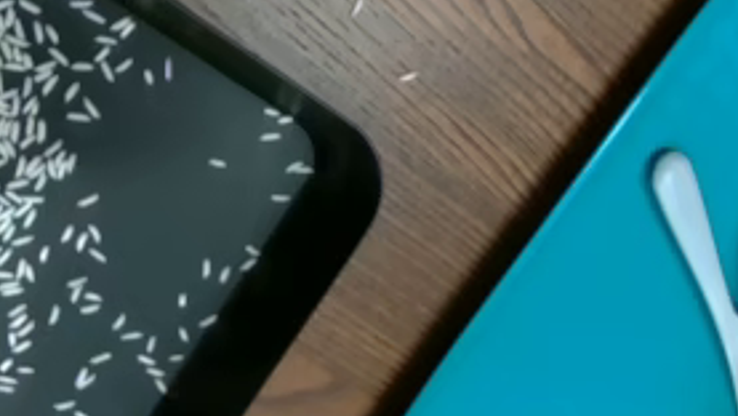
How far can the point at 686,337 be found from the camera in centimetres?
39.7

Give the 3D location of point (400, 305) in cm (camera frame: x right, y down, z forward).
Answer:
(1.3, 3.8, 34.1)

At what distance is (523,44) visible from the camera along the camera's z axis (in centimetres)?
32.6

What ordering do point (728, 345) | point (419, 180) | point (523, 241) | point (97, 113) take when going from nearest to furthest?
point (97, 113) < point (419, 180) < point (523, 241) < point (728, 345)

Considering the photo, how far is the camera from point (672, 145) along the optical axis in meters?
0.36

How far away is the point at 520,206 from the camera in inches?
13.67

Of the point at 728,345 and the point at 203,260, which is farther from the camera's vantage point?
the point at 728,345

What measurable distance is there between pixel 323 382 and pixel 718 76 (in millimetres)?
210

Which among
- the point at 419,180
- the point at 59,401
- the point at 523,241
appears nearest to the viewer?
the point at 59,401

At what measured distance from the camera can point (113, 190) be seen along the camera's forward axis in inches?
11.36

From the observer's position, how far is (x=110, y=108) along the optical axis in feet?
0.92

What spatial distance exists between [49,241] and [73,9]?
0.240ft

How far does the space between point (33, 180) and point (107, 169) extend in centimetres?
2.2

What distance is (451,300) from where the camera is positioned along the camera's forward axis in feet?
1.15

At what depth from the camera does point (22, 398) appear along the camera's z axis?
11.74 inches

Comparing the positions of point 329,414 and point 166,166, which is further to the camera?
point 329,414

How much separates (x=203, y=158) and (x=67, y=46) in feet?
0.18

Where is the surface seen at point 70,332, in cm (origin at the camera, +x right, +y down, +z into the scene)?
(-9.7, 4.0, 29.7)

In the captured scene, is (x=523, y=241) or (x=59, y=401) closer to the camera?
(x=59, y=401)

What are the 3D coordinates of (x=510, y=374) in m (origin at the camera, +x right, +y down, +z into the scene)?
(0.061, 0.071, 0.367)

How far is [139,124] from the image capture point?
0.28m

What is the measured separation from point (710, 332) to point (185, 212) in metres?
0.25

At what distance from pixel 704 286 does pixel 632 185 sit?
6.5cm
